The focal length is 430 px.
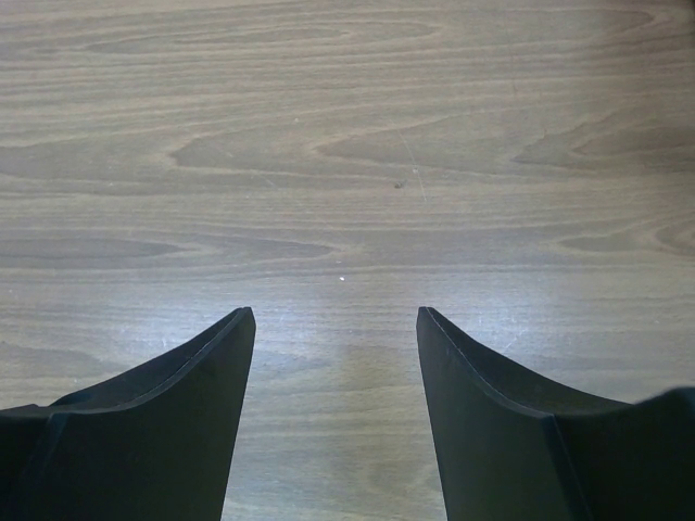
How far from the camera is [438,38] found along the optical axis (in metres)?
0.309

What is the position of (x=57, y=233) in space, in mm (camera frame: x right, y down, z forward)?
(-211, -21, 303)

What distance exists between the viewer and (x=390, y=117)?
298mm

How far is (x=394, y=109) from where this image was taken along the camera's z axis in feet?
0.982

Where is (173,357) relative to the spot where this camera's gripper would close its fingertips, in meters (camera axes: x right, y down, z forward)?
(-0.036, 0.003, -0.049)

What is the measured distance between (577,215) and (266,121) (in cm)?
22.1

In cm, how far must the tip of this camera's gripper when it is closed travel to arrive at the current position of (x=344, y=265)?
13.0

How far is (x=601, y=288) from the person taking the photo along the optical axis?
26.0cm

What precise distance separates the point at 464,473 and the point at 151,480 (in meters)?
0.061

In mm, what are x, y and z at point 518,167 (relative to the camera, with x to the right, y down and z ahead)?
(112, -63, 282)

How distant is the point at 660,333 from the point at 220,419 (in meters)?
0.259

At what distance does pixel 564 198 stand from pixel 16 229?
15.07 inches

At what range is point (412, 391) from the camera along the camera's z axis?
257mm

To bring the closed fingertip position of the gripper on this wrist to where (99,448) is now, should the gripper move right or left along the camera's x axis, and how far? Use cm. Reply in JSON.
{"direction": "left", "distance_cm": 2.9}

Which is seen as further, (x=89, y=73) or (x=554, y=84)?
(x=89, y=73)

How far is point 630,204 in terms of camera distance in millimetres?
270

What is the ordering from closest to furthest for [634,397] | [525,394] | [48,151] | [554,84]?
[525,394] < [634,397] < [554,84] < [48,151]

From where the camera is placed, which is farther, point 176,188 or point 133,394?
point 176,188

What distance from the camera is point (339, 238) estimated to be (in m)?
0.282

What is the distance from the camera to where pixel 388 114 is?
29.9cm

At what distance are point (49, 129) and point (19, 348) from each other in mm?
165

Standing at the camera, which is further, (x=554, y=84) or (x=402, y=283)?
(x=554, y=84)

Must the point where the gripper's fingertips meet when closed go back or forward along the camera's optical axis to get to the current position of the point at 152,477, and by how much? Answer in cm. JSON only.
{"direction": "back", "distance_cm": 7.4}

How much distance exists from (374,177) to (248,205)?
89 mm

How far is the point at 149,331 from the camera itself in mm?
280

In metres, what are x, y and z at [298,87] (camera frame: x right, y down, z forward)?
(-0.038, -0.128, 0.311)

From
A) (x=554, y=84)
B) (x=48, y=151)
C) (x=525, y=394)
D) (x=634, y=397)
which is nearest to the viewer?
(x=525, y=394)
